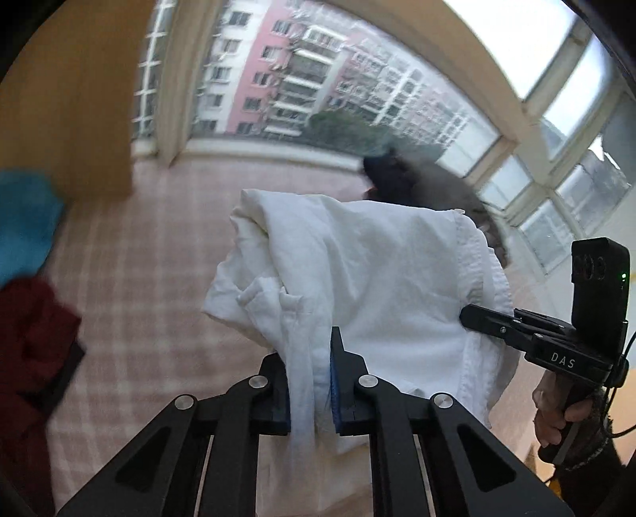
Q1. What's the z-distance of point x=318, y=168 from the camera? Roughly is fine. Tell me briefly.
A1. Close to 43 cm.

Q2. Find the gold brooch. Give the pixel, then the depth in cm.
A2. I can't find the gold brooch in this picture.

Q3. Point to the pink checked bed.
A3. x=151, y=278

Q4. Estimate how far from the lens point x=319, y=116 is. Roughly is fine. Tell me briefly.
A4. Looks like 43 cm.

